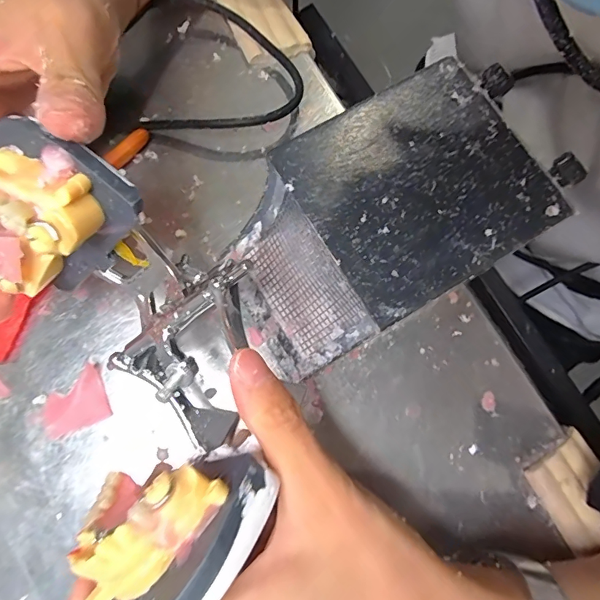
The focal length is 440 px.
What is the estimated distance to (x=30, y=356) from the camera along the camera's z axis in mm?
239

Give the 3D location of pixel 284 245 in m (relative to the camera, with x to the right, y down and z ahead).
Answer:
(-0.008, -0.027, 0.221)

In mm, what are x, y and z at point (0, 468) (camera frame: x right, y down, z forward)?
(-154, 87, 227)

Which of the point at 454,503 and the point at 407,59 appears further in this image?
the point at 407,59

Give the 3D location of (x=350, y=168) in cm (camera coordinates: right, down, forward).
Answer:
(2.0, -5.2, 17.4)

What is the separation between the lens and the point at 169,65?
0.282 meters

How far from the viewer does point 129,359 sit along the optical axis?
0.688ft

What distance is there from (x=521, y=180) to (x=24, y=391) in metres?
0.260

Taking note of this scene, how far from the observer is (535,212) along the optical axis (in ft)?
0.562

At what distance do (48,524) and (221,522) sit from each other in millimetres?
143

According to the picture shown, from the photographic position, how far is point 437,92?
181 millimetres

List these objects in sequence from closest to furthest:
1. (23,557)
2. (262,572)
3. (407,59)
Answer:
(262,572)
(23,557)
(407,59)

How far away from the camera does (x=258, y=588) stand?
0.145 metres

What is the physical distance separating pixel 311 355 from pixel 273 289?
4.1 cm

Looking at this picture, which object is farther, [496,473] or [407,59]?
[407,59]

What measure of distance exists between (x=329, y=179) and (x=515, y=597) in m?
0.166

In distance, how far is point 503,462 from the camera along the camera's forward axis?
23.2 cm

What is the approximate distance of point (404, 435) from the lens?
0.773ft

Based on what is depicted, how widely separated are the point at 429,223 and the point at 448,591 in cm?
13.0

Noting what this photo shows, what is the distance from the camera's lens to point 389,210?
0.170 meters

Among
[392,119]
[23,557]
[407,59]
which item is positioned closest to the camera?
[392,119]

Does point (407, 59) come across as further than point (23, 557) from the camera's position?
Yes

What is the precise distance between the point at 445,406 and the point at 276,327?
10.0 centimetres
